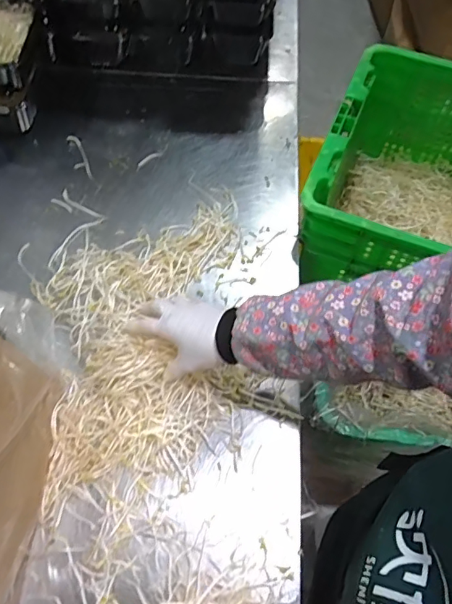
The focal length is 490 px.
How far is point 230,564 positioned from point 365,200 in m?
0.669

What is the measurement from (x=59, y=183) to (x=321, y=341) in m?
0.529

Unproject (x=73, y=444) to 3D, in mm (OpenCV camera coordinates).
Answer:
(-173, 163, 558)

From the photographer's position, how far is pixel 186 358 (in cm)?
54.8

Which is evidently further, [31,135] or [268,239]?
[31,135]

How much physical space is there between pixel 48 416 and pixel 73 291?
0.189 m

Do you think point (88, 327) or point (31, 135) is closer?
point (88, 327)

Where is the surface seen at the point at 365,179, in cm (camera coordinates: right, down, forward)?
(27.0, -23.5, 93.4)

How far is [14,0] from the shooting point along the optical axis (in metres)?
0.780

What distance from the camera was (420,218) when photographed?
88.0cm

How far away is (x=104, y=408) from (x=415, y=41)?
174.0 centimetres

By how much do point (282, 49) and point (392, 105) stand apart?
23.6cm

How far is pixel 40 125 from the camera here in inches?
32.53

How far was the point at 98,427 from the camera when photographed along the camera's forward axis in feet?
1.865

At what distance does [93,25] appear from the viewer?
853mm

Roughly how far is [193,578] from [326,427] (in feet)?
1.290

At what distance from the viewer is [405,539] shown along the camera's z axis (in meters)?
0.325

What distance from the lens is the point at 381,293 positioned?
394mm

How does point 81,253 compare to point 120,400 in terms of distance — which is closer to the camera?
point 120,400

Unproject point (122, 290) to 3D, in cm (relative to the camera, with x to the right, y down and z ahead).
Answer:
(-14.1, -1.5, 66.7)

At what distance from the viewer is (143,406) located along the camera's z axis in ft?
1.921

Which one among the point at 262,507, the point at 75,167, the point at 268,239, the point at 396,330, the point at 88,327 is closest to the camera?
the point at 396,330

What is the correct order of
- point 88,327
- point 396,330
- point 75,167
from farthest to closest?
point 75,167 > point 88,327 > point 396,330
